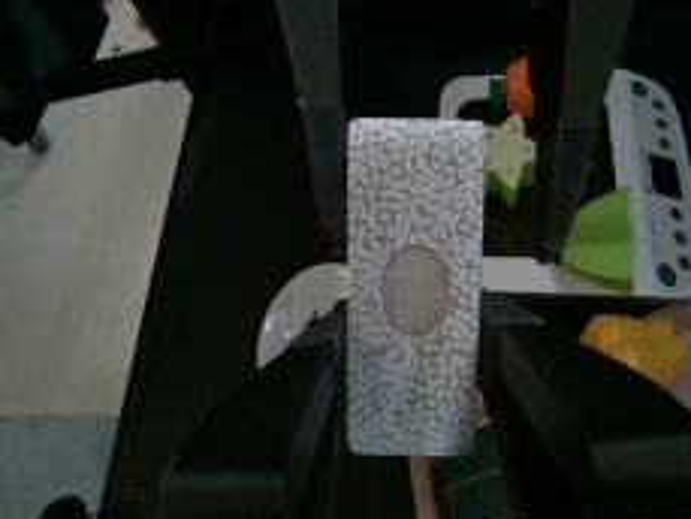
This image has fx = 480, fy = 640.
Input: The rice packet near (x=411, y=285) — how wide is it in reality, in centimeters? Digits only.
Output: 3
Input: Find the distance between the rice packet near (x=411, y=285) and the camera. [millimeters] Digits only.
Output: 122
